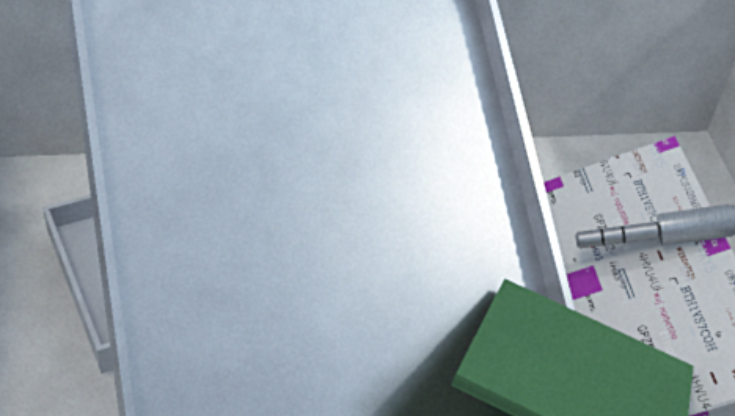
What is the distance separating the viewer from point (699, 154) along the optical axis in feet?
1.83

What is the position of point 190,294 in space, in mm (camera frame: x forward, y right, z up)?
(332, -56, -27)

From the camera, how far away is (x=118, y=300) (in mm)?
313

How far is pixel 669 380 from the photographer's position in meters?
0.34

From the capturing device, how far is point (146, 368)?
0.32 meters

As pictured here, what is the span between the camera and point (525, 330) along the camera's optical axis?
0.34 meters

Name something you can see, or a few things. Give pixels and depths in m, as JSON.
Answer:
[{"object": "tile", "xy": [581, 383], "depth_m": 0.325}, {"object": "tray", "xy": [302, 201], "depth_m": 0.357}, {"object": "plug", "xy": [674, 226], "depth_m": 0.388}]

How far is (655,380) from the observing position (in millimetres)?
341

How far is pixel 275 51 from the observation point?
37.3cm

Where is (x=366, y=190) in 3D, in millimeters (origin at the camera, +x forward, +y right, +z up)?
(367, 0, 6)

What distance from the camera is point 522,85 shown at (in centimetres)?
53.1
